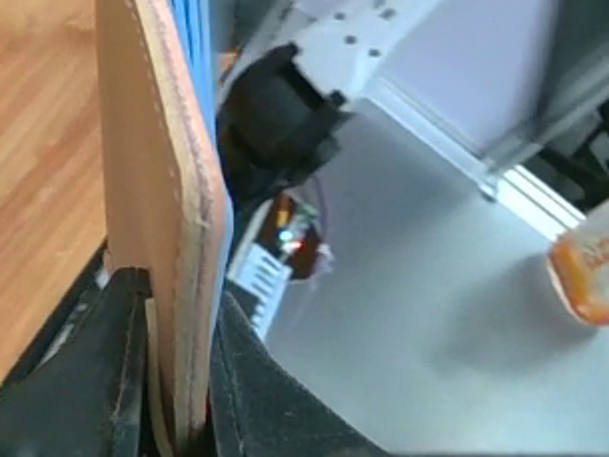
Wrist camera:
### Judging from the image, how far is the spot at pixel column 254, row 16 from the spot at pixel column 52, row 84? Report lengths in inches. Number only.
20.9

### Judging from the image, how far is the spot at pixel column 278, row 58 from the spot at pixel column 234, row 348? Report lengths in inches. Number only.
19.9

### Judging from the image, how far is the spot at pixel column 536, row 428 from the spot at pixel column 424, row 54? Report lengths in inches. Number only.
15.3

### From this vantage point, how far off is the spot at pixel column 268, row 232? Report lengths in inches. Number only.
28.2

